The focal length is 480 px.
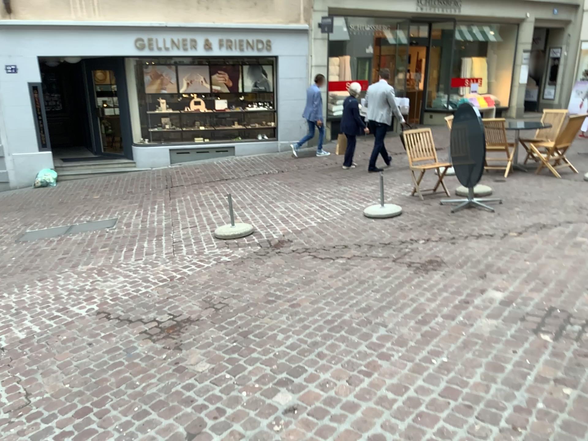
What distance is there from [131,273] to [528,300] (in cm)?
342

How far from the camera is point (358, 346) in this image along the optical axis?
283 centimetres

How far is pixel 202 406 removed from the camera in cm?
242

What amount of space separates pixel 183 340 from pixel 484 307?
1.98 metres

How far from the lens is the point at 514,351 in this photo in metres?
2.62

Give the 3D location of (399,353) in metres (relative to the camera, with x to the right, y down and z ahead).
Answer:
(0.62, 0.75, 2.71)

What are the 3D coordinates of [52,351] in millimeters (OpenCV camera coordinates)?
(-1578, 873, 3227)

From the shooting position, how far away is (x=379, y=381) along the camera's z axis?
2.48 m

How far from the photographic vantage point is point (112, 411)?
2465 millimetres

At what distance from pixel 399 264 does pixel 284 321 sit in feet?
4.34

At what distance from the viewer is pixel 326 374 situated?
2586 mm

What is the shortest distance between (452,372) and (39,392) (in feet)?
7.47

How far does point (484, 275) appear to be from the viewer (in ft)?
12.1

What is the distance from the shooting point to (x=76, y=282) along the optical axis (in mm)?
4574

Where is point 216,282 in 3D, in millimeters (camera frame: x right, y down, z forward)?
(-630, 532, 4160)

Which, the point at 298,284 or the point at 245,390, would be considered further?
the point at 298,284

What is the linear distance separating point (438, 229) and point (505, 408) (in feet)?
9.58

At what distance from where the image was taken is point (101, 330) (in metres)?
3.45

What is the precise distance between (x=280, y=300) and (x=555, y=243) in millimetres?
2511
